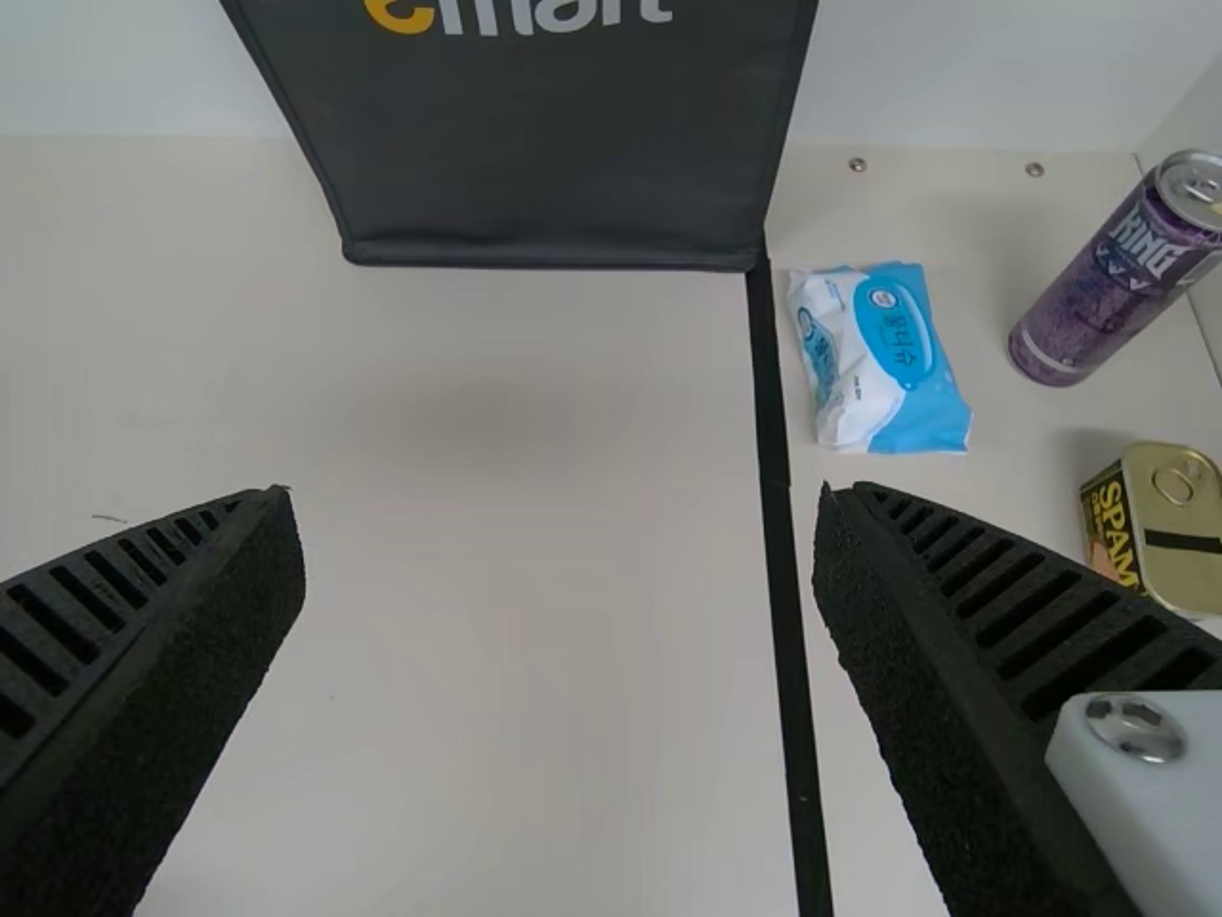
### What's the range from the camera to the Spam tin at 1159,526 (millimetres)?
I'd estimate 414 mm.

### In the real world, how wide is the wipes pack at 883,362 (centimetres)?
It measures about 8.1 cm.

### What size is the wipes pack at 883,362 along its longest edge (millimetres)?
My estimate is 121 mm.

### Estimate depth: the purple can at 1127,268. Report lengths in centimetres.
40.5 cm from the camera.

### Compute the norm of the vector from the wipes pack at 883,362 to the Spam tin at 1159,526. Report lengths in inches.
Roughly 6.9 in.

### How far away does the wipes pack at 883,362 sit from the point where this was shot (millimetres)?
Somewhere near 442 mm.

